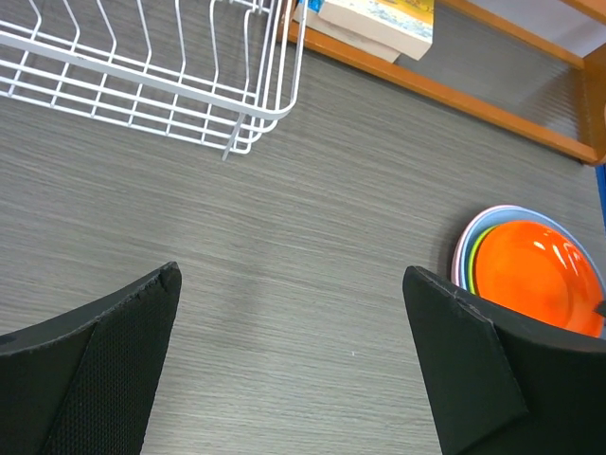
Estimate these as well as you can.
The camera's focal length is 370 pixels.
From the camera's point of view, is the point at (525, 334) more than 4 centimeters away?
yes
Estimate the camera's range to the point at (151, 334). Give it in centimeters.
Roughly 11.8 centimeters.
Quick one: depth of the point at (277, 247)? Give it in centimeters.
Its depth is about 34.8 centimeters.
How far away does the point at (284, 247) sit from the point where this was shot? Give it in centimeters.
Roughly 35.0 centimeters from the viewpoint.
